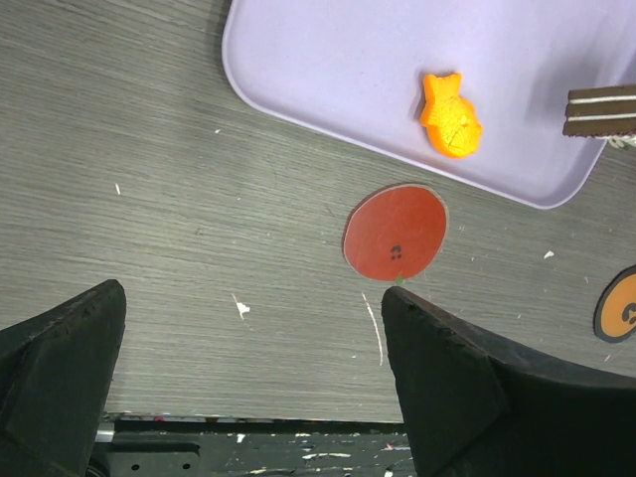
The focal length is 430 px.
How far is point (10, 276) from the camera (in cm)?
26.1
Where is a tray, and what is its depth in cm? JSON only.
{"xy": [330, 59], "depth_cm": 26.1}
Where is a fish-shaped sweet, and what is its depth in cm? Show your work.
Position in the image: (449, 119)
Edges: (431, 75), (464, 156)
Size in pixels = sqrt((464 - 431)^2 + (156 - 75)^2) = 87 px
Actual size: about 6.0 cm
Depth = focal length * actual size / size in pixels = 430 * 6.0 / 87 = 29.7 cm
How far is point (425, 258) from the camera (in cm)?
34.1
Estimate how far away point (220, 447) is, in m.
0.35
